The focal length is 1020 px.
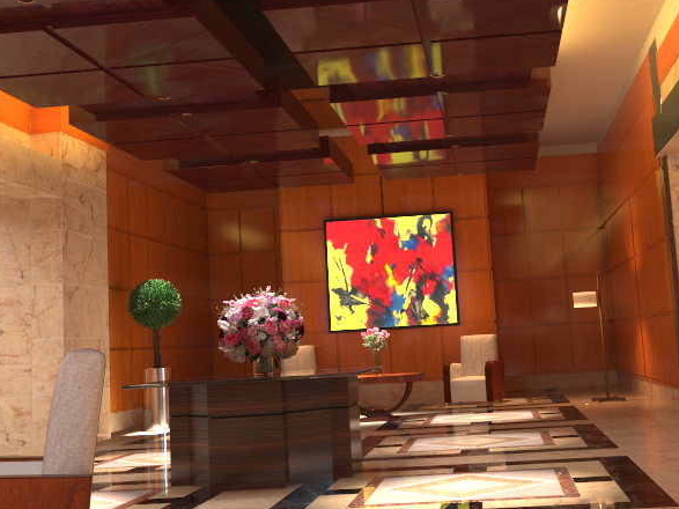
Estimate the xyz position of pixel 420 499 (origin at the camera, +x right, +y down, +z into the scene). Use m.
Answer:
(0.48, 1.44, 6.14)

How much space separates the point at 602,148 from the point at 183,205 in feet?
22.9

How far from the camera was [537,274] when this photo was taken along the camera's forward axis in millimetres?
17512

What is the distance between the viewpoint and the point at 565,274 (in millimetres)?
17476

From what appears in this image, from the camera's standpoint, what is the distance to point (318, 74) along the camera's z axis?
8923mm

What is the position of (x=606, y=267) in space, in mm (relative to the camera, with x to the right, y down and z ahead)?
(4482, 228, 16979)

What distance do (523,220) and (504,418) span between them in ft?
21.5

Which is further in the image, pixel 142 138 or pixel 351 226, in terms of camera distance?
pixel 351 226

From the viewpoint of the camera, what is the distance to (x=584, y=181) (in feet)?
57.6

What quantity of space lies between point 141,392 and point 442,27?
28.5ft

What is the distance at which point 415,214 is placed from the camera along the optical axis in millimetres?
15655

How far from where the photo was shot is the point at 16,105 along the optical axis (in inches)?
449

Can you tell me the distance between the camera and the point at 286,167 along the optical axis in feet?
44.1

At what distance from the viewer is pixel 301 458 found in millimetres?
7257

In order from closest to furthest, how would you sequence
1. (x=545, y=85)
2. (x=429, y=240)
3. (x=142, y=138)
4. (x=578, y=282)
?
(x=545, y=85)
(x=142, y=138)
(x=429, y=240)
(x=578, y=282)

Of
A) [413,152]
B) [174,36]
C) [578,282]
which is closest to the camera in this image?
[174,36]

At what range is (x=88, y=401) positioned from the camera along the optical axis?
3400 millimetres

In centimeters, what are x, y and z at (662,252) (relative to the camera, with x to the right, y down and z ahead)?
(358, -1, 1118)

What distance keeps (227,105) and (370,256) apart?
596 cm

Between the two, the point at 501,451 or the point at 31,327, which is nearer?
the point at 501,451

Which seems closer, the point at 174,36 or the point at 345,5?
the point at 345,5

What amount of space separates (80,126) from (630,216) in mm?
7381

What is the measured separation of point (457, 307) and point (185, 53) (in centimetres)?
826
